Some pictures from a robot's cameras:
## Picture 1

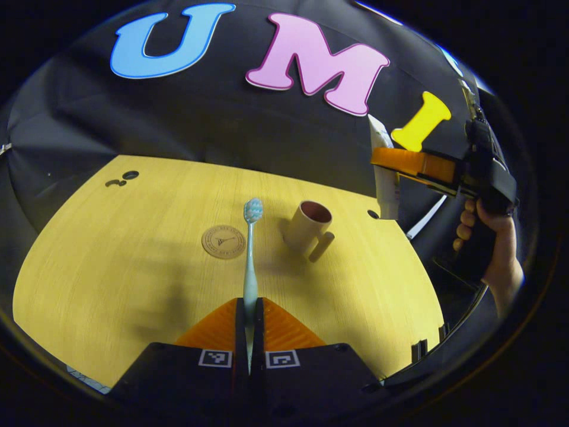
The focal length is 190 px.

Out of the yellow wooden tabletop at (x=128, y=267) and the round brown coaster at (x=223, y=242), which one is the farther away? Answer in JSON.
{"value": "round brown coaster"}
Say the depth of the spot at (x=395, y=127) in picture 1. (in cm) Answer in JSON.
{"value_cm": 50.6}
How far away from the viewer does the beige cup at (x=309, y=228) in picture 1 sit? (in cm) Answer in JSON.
{"value_cm": 36.7}
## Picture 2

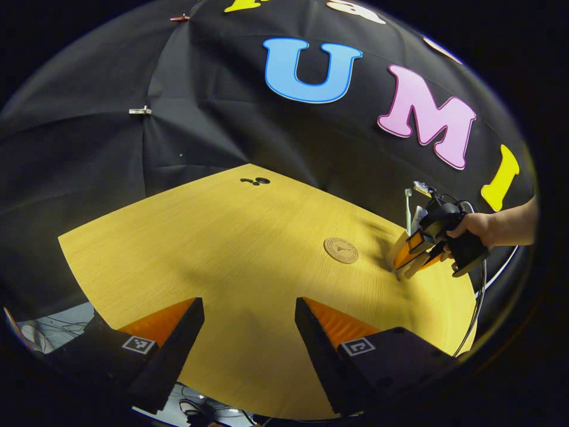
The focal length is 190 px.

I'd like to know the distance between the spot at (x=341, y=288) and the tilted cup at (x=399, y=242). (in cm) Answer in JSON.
{"value_cm": 21.6}
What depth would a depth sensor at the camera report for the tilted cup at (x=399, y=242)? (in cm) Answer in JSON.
{"value_cm": 40.5}
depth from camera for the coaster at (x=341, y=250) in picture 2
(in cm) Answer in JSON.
{"value_cm": 42.3}
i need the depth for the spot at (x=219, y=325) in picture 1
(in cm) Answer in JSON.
{"value_cm": 8.9}
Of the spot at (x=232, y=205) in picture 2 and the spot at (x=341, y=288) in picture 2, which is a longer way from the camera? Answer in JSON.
{"value": "spot at (x=232, y=205) in picture 2"}
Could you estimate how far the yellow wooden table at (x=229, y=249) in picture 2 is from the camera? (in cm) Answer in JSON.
{"value_cm": 33.0}
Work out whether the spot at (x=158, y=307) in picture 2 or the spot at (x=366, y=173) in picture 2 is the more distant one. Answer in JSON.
{"value": "spot at (x=366, y=173) in picture 2"}
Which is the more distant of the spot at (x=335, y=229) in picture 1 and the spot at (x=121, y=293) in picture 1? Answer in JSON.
{"value": "spot at (x=335, y=229) in picture 1"}
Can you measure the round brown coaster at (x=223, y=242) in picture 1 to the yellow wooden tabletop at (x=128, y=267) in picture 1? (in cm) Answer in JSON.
{"value_cm": 20.2}
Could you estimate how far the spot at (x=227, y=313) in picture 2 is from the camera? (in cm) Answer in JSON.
{"value_cm": 21.5}
